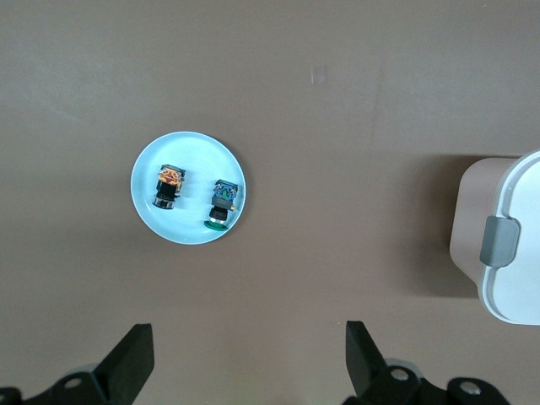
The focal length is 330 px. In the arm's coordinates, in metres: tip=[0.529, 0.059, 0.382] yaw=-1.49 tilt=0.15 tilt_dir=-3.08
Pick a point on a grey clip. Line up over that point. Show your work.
Grey clip: pixel (498, 240)
Spot straight below the gripper: (266, 188)
Gap right in the picture ≈ 0.293 m
Gap up in the picture ≈ -0.046 m
Picture right, in the arm's axes = (cos(yaw), sin(yaw)) = (cos(-1.49), sin(-1.49)) = (0.081, -0.997)
Picture up, in the arm's axes = (-sin(yaw), cos(yaw)) = (0.997, 0.081)
Move = gap right · picture right + gap up · picture up = 0.293 · (0.081, -0.997) + (-0.046) · (0.997, 0.081) = (-0.022, -0.296) m
Goal = tip + move = (0.529, 0.059) + (-0.022, -0.296) = (0.507, -0.237) m
Distance to move = √((-0.022)² + (-0.296)²) = 0.297 m
Lined up before the move (within 0.02 m)? 0.297 ≥ 0.02, so no
